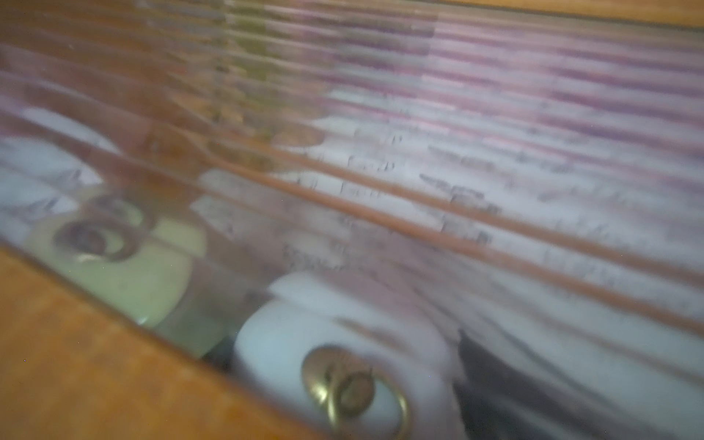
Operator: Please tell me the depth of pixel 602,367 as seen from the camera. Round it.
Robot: ~15 cm
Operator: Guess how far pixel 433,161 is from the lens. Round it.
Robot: ~25 cm
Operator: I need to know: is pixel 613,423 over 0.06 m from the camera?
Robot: Yes
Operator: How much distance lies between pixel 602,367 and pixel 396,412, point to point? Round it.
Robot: ~18 cm
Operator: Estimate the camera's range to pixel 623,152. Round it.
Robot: ~25 cm
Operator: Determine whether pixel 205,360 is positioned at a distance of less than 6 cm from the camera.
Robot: No
